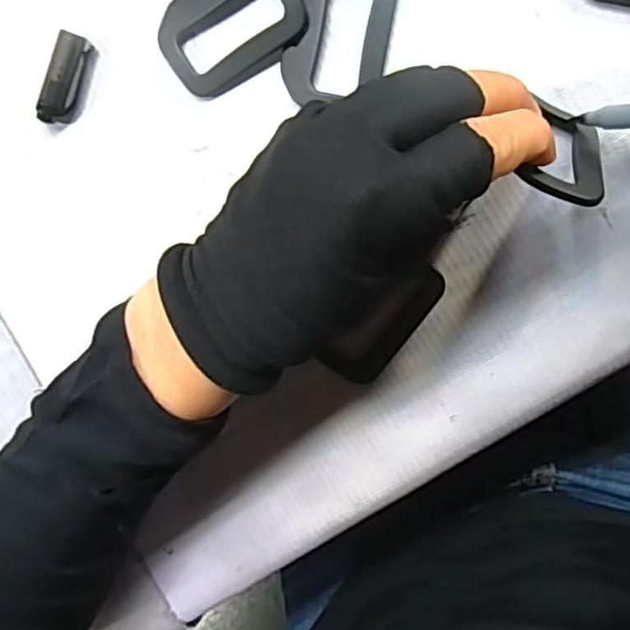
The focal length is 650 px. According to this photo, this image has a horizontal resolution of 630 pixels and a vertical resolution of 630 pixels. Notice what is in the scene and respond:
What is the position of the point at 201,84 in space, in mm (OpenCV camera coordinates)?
(-47, -98, 267)

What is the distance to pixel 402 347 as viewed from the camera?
276 mm

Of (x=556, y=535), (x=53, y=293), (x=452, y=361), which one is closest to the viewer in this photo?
(x=452, y=361)

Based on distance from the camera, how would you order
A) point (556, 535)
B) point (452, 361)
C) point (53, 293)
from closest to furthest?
1. point (452, 361)
2. point (53, 293)
3. point (556, 535)

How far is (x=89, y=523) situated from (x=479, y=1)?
0.796 feet

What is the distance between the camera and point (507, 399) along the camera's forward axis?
0.897ft

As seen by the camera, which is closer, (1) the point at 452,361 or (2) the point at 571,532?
(1) the point at 452,361

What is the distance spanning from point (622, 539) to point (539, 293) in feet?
0.623

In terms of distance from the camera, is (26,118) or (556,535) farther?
(556,535)

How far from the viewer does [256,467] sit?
300 millimetres

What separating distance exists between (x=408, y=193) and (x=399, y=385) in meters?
0.127

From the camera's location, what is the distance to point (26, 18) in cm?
27.6

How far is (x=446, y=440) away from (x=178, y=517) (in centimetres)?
12.5

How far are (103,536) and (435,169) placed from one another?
179 millimetres

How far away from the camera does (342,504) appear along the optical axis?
296mm

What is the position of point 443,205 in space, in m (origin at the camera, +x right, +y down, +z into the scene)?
(0.036, -0.031, 0.174)

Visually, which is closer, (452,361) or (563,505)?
(452,361)

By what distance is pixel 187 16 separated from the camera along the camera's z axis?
260mm

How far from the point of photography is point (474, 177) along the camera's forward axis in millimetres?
174

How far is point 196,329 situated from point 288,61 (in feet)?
0.391

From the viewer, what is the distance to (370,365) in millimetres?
277

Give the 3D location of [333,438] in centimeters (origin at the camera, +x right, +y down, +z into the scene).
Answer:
(1.0, 5.1, 29.1)

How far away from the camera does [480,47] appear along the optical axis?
0.799 feet
